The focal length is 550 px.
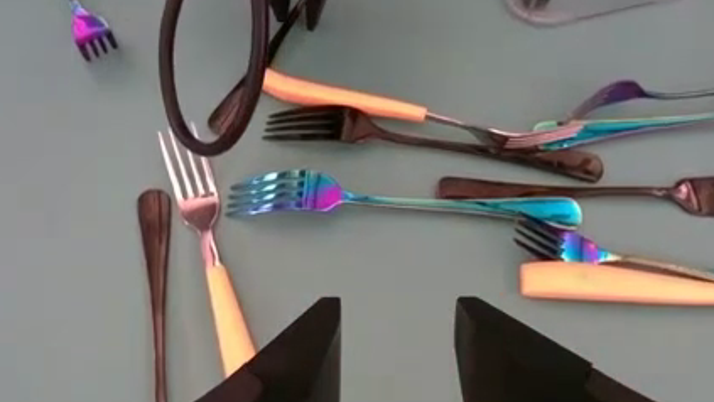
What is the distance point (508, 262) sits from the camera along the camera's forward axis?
0.303 metres

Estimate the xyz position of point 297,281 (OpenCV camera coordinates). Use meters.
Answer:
(-0.032, 0.044, 0.296)

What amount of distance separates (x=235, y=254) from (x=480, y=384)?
0.231 metres

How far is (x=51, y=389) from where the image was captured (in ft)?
0.877

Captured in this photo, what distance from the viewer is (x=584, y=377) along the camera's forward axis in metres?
0.070

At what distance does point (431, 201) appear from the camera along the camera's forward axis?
0.315 m

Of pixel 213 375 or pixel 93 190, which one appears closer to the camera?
pixel 213 375

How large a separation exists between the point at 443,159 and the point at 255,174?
0.113 meters

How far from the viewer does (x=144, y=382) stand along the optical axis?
0.270m

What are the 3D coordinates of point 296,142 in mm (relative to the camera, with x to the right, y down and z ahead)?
(-37, -35, 336)

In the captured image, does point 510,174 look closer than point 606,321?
No

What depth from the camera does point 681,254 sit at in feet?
1.010

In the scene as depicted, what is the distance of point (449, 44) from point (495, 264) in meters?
0.159

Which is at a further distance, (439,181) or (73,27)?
(73,27)

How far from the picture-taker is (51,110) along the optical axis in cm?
34.5

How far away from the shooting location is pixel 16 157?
1.078 feet

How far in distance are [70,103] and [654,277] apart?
0.360 m

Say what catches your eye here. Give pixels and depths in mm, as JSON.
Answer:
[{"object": "shiny blue-teal fork", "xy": [390, 203], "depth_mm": 316}, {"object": "dark fork", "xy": [706, 196], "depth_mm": 320}]
